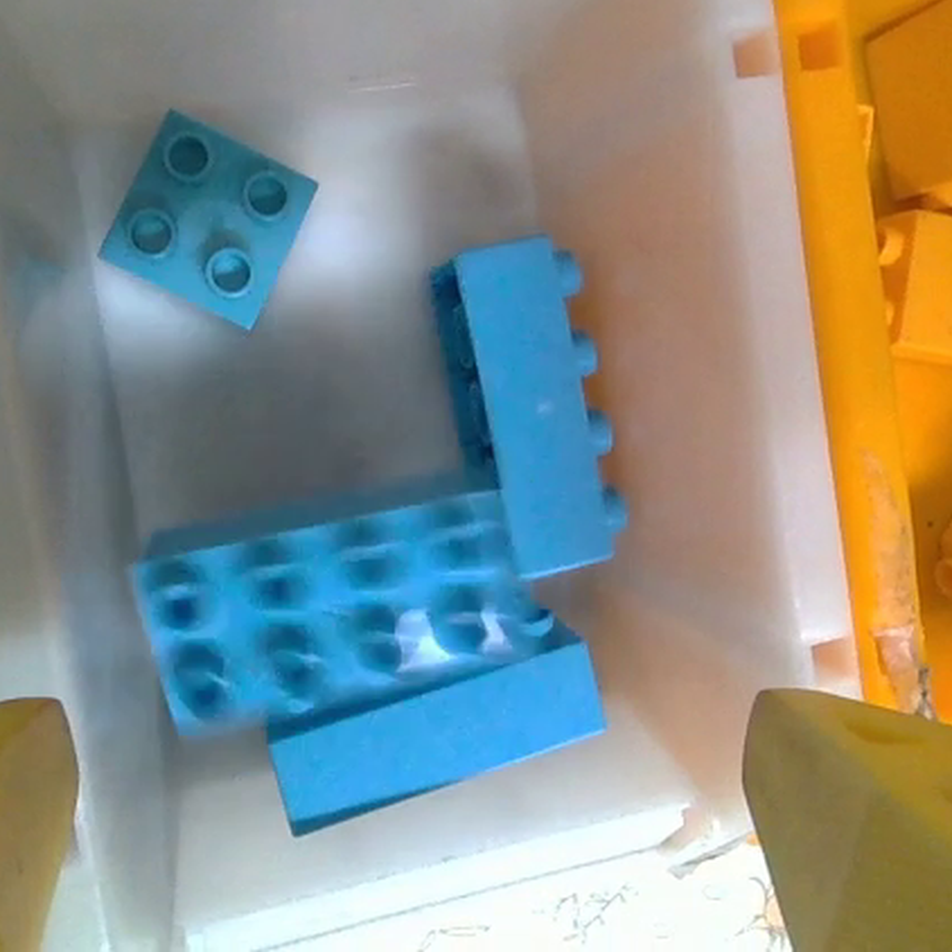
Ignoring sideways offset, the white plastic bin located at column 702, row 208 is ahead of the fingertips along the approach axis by 2.6 in.
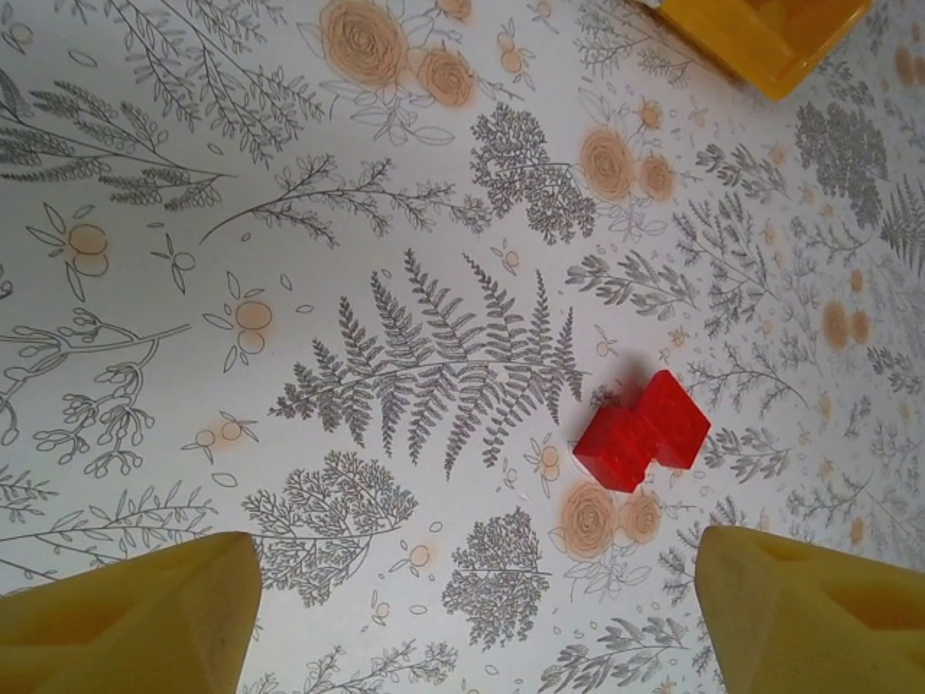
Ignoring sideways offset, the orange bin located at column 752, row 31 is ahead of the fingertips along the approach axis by 12.2 in.
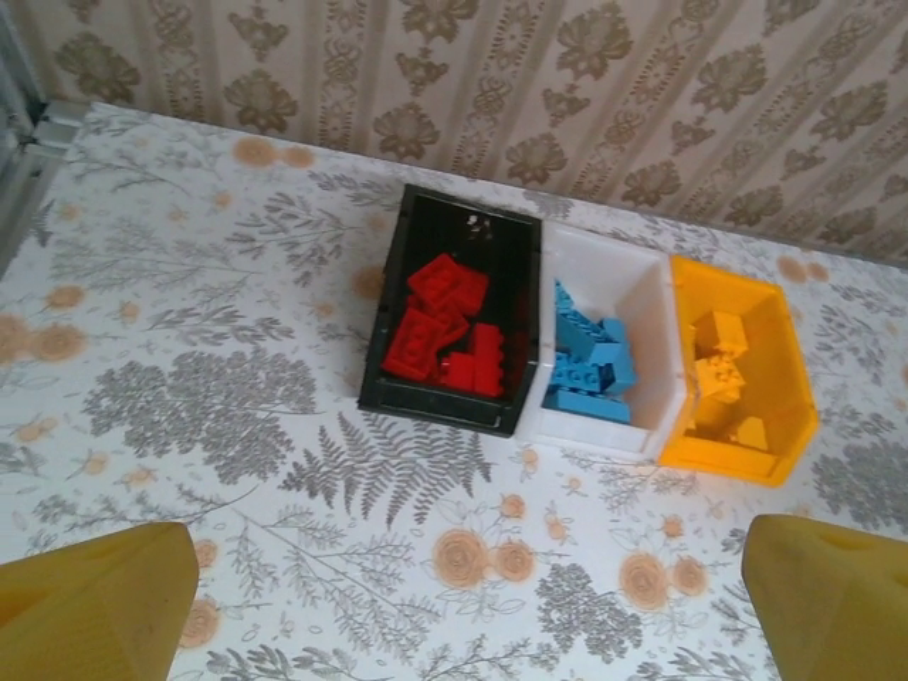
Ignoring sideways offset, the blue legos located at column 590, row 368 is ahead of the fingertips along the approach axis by 13.8 in.
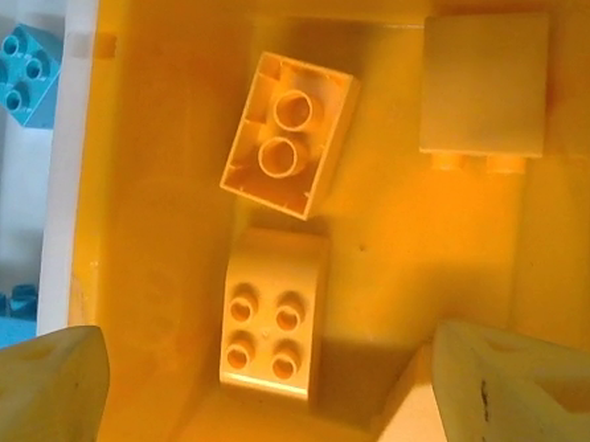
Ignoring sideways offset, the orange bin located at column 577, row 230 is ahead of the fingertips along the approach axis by 0.7 in.
